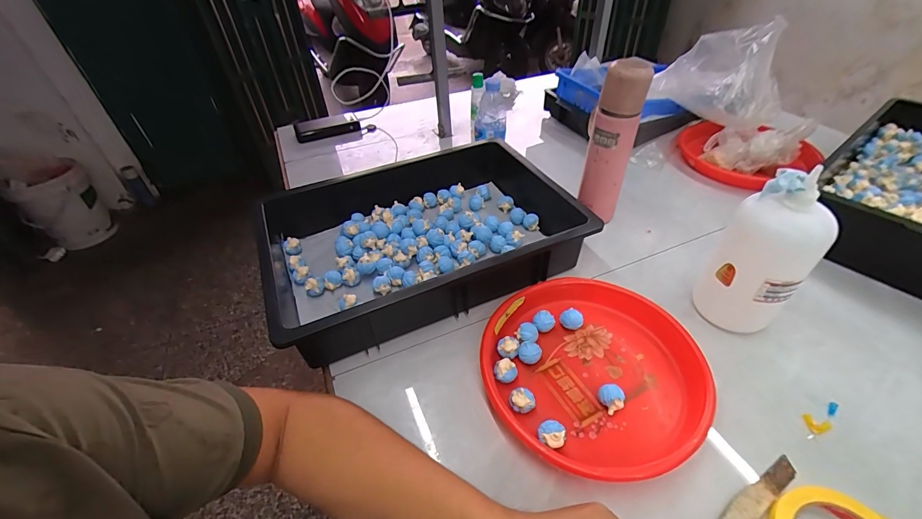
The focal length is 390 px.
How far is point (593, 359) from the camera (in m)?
0.447
